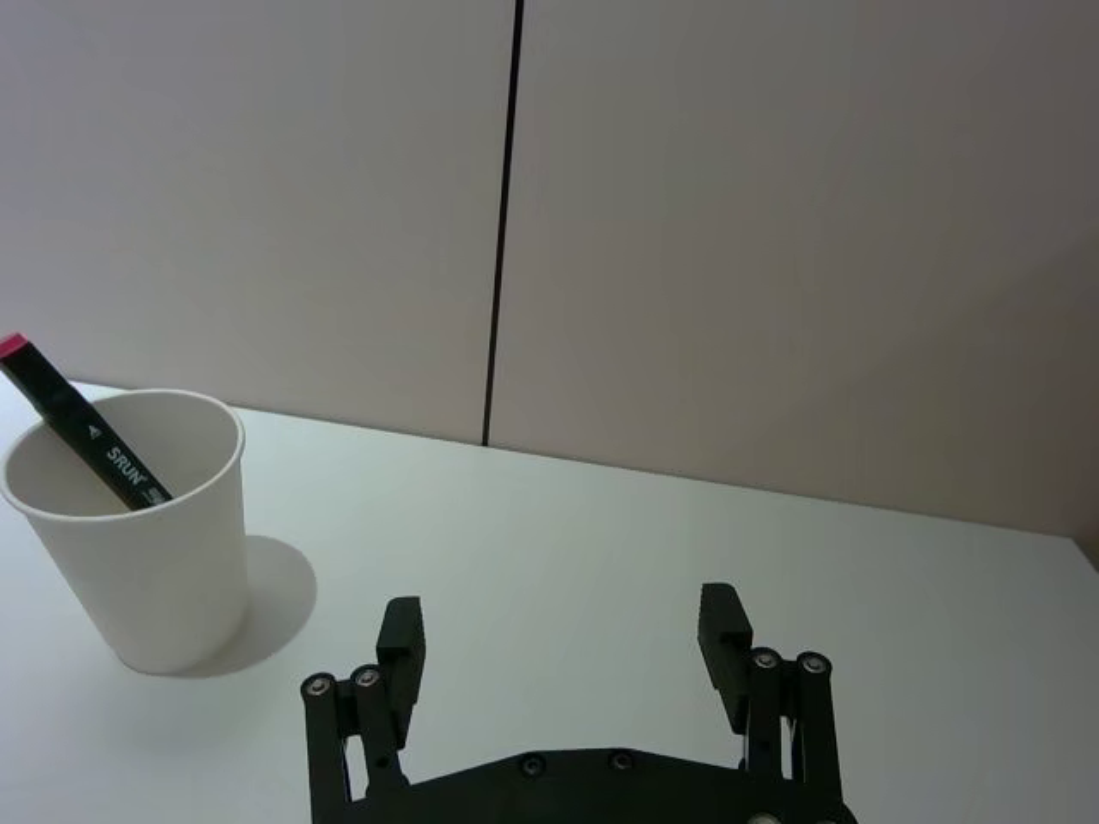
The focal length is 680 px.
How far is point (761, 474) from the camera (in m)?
0.474
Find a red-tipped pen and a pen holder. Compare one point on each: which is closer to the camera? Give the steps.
Red-tipped pen: pixel (86, 431), depth ≈ 28.6 cm
Pen holder: pixel (139, 534), depth ≈ 25.7 cm
Comparison: 25.7 < 28.6
Closer to the camera: pen holder
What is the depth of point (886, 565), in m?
0.435
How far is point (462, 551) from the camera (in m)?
0.406
